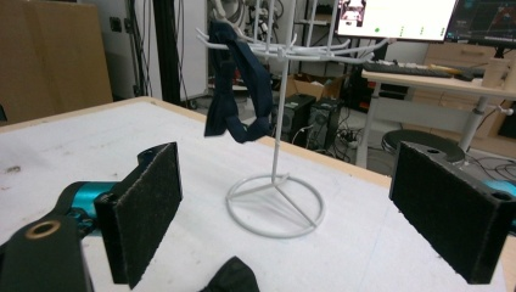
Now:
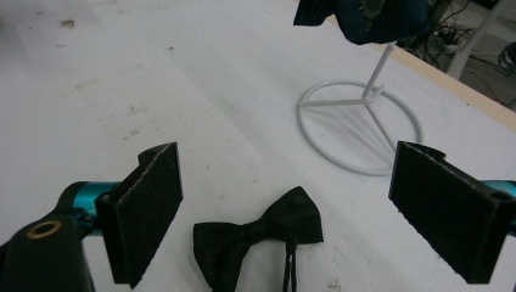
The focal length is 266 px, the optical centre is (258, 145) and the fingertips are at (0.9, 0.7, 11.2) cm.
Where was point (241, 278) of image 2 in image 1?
out of view
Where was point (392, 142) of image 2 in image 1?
[302, 211]
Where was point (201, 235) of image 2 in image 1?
out of view
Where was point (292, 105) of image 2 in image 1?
[222, 199]
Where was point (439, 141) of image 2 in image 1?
[336, 204]
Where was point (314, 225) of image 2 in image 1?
[251, 283]
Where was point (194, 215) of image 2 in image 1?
out of view
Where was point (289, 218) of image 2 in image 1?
[229, 281]
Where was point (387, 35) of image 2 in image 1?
[258, 132]
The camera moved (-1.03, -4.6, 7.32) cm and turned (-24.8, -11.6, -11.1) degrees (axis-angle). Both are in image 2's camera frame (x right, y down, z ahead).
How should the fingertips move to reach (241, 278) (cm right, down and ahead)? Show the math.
In image 1: out of view, so can't triangulate
Depth by eye ≈ 18.7 cm
Right of the camera = (x - centre x) · depth / focal length = (241 - 258) · 18.7 / 266 = -1.2 cm
Down from the camera = (y - centre y) · depth / focal length = (278 - 145) · 18.7 / 266 = 9.3 cm
From the fingertips = (right, down, depth) - fingertips = (-1.2, 9.3, 18.7) - (0.9, 0.7, 11.2) = (-2.1, 8.6, 7.5) cm
Would the fingertips close on that exact spot? no
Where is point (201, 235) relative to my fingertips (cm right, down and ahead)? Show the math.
In image 1: out of view, so can't triangulate
Depth by eye ≈ 19.0 cm
Right of the camera = (x - centre x) · depth / focal length = (201 - 258) · 19.0 / 266 = -4.1 cm
Down from the camera = (y - centre y) · depth / focal length = (235 - 145) · 19.0 / 266 = 6.4 cm
From the fingertips = (right, down, depth) - fingertips = (-4.1, 6.4, 19.0) - (0.9, 0.7, 11.2) = (-5.0, 5.7, 7.8) cm
Would the fingertips close on that exact spot? no
